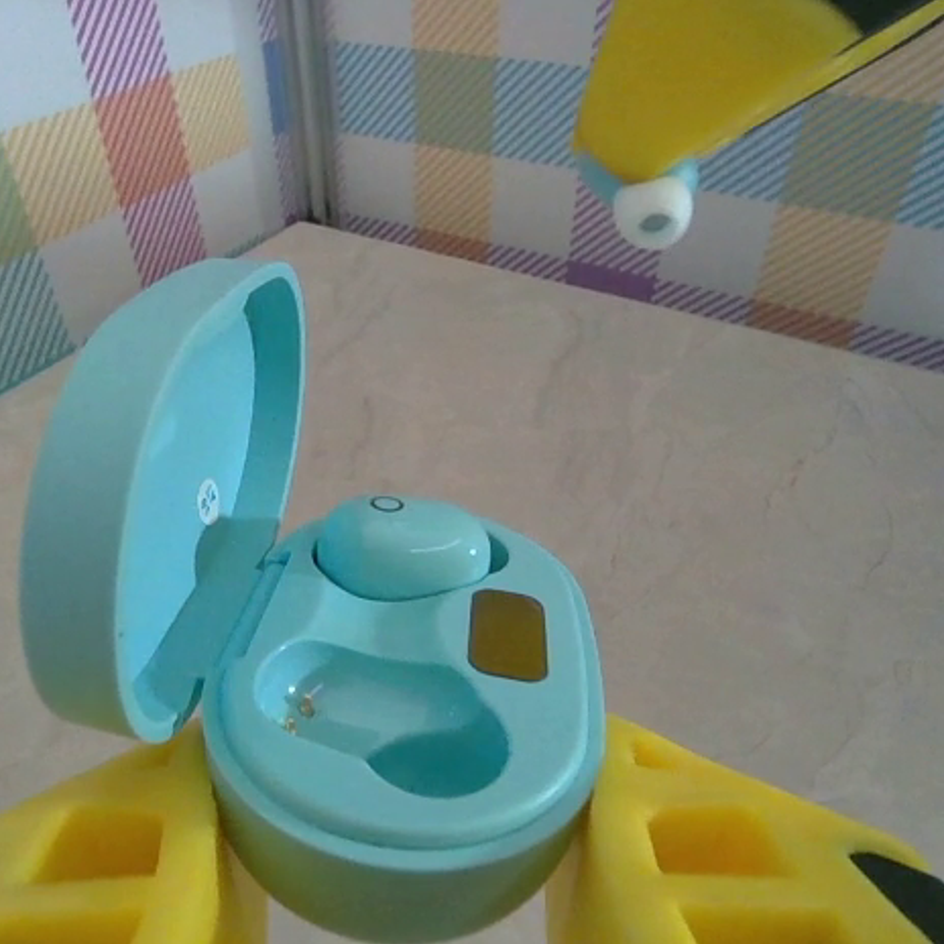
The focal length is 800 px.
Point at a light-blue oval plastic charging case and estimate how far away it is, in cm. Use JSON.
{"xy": [440, 782], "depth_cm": 7.5}
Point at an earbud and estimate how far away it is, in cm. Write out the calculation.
Pixel: (385, 548)
Edges: (318, 541), (489, 557)
Span in pixels = sqrt((489 - 318)^2 + (557 - 541)^2) = 172 px
Actual span ≈ 2.1 cm
Distance = focal length * actual span / span in pixels = 800 * 2.1 / 172 = 9.8 cm
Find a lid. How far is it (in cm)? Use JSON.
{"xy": [110, 645], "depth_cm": 6.2}
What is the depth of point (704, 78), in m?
0.117
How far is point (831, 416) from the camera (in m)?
0.555
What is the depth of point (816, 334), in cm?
70.2
